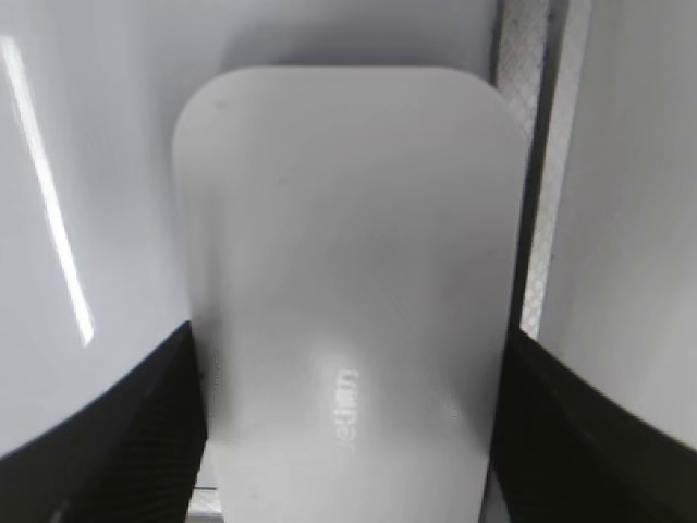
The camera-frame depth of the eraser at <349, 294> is 102 millimetres.
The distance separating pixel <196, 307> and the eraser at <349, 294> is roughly 30 millimetres.
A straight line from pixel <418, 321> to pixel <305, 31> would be 64 millimetres long.
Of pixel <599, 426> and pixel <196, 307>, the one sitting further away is pixel <196, 307>.
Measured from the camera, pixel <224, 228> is 100 millimetres away.
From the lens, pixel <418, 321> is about 104 millimetres away.
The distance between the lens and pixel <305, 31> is 111 millimetres.
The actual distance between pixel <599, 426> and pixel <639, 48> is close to 82 millimetres.
